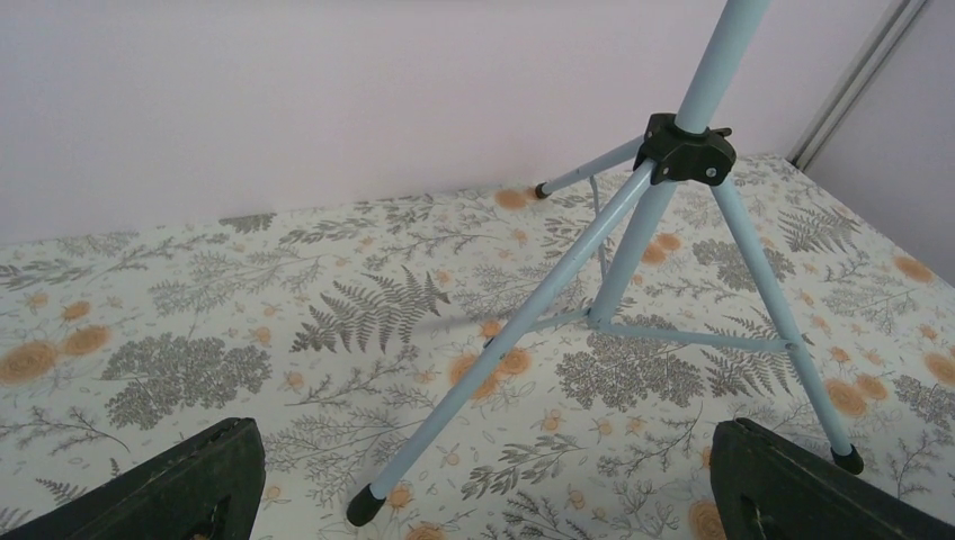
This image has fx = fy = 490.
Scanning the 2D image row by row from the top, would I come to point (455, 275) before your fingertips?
Yes.
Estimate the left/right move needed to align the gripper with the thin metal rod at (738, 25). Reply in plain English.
For the thin metal rod at (738, 25): 5.0 inches right.
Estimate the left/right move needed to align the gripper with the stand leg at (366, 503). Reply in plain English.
For the stand leg at (366, 503): 3.2 inches left.
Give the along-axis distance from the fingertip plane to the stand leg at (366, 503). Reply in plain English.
Still 6.2 inches.
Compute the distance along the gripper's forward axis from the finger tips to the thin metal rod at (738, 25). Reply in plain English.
Around 8.1 inches to go.
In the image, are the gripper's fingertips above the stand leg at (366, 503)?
Yes.
